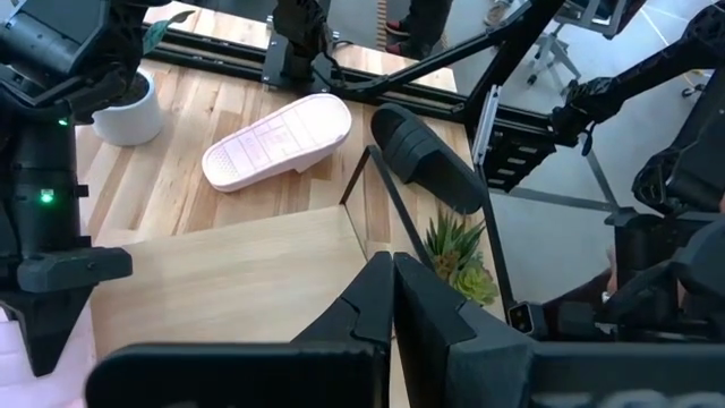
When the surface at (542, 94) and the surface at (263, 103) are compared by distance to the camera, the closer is the surface at (263, 103).
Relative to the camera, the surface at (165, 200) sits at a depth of 20.5 in.
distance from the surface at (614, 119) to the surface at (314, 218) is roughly 126.4 in
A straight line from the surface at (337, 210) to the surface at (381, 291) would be 18.0 in long.
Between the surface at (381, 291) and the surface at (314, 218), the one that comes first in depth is the surface at (381, 291).
